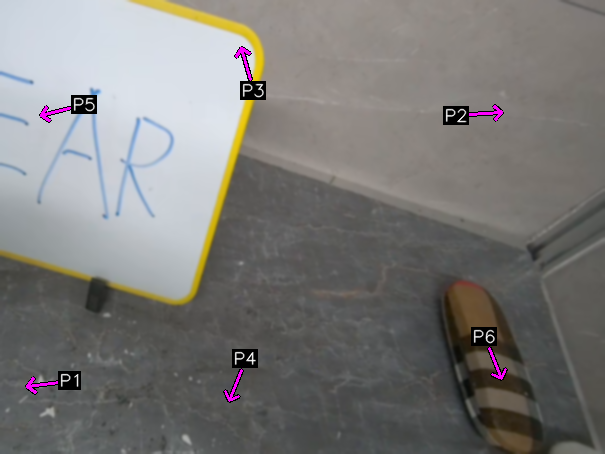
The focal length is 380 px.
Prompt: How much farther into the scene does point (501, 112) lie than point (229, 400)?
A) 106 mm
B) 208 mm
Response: B

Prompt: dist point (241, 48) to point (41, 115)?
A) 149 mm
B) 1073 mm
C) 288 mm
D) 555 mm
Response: A

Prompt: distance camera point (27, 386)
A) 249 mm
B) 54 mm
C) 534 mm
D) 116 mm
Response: A

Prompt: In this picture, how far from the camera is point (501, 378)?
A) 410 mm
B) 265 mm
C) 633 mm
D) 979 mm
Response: A

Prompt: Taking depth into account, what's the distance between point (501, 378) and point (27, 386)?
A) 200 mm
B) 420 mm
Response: B

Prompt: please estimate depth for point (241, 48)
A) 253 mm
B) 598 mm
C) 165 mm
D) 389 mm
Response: A

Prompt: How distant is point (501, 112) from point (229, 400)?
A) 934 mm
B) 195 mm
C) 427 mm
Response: C

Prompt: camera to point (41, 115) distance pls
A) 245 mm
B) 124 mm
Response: A

